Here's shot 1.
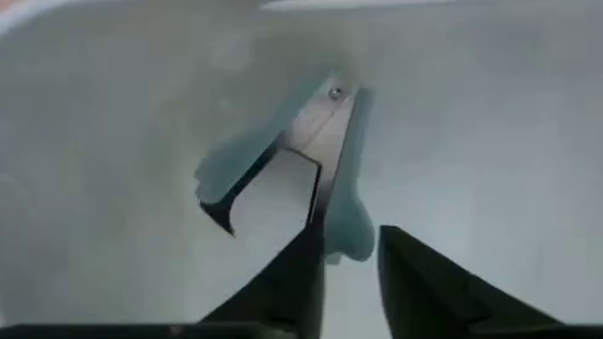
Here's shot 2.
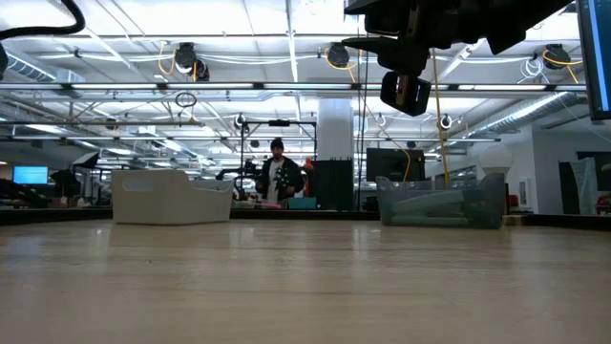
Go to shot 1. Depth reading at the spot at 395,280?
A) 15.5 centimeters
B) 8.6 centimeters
B)
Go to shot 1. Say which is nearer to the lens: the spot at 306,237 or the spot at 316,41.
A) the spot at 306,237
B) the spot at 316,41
A)
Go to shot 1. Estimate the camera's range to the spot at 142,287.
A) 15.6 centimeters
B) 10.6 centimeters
A)
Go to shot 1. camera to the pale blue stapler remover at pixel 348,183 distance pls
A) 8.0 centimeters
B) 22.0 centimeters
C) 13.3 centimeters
C)
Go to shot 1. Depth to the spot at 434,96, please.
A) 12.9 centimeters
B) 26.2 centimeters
A)
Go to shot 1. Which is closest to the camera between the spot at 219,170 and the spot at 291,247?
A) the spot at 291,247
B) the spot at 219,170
A)
